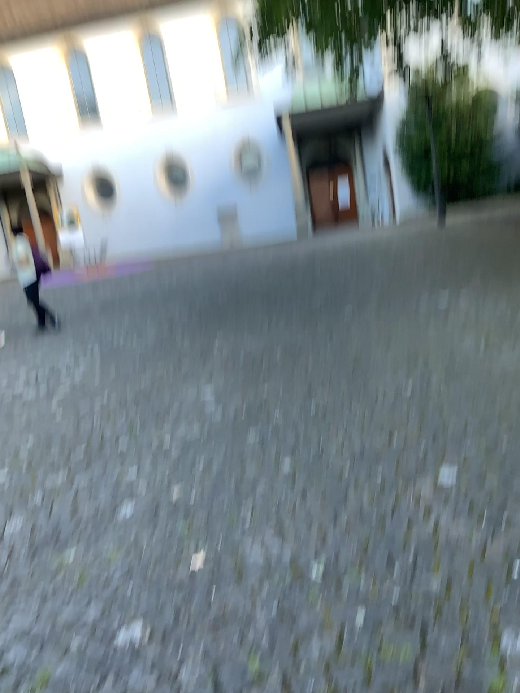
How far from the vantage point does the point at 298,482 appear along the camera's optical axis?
2410mm

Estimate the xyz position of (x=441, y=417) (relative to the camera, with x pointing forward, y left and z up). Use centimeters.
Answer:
(271, -85, -36)

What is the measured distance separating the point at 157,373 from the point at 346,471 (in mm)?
2171

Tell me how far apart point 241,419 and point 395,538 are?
1.39 m

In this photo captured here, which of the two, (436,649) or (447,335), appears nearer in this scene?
(436,649)

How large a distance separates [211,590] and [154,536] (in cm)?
46

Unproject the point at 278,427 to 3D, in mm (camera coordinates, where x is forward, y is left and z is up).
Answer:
(2975, -104, -456)

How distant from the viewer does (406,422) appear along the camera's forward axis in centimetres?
274

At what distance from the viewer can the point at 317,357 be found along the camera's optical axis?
394 centimetres

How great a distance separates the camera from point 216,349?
180 inches

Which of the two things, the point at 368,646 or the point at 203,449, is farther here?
the point at 203,449

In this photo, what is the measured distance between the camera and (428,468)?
231 cm

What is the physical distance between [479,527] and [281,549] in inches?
25.8

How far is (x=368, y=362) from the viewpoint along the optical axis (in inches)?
143

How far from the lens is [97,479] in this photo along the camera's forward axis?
2832 mm

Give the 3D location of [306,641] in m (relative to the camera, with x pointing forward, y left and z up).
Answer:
(1.57, -0.13, -0.82)

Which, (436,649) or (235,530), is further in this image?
(235,530)

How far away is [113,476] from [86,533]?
0.47m

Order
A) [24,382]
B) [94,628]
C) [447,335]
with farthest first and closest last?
[24,382] → [447,335] → [94,628]

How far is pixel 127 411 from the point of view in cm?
364

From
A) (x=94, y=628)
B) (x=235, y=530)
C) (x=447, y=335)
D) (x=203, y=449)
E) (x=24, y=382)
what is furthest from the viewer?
(x=24, y=382)

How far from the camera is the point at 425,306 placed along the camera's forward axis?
4586mm

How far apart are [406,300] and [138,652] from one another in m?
3.77
